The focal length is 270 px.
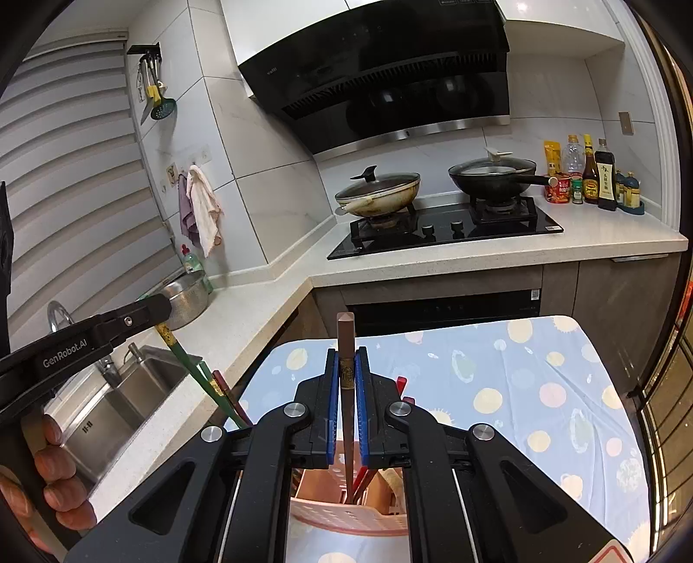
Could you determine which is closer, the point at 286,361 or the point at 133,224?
the point at 286,361

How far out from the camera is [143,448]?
32.0 cm

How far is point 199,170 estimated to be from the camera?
28.19 inches

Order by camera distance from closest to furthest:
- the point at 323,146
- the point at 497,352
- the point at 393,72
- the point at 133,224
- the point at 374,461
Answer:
1. the point at 374,461
2. the point at 497,352
3. the point at 393,72
4. the point at 133,224
5. the point at 323,146

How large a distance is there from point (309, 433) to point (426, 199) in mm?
1184

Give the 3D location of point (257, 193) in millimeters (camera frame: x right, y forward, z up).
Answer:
(-303, 818, 326)

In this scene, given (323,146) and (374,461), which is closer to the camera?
(374,461)

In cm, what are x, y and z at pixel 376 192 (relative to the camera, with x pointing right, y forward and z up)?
(8.9, 81.7, 31.7)

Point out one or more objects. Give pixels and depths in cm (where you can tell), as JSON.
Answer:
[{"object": "brown chopstick", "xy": [345, 389]}, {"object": "basket", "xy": [347, 516], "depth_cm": 17.2}]

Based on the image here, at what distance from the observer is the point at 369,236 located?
3.051 feet

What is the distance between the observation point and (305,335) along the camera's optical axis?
77.8cm

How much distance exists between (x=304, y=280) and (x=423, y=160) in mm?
746

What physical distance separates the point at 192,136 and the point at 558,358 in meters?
1.129

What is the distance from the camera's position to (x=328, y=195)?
126.8 centimetres

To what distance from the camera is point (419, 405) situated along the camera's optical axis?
1.229 ft

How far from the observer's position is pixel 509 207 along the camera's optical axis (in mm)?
757

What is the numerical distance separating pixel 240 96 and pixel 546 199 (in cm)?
123.5

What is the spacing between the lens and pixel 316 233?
1.130m
